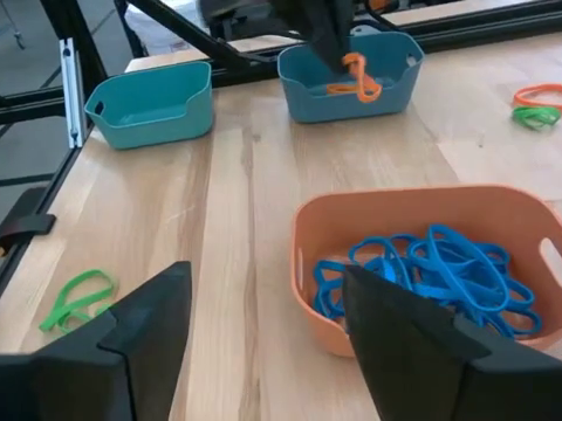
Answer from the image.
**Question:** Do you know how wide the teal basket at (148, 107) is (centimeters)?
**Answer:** 14.2 centimetres

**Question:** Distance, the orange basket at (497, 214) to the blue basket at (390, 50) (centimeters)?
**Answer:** 28.8 centimetres

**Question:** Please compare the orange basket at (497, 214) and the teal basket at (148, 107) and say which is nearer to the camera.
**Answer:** The orange basket

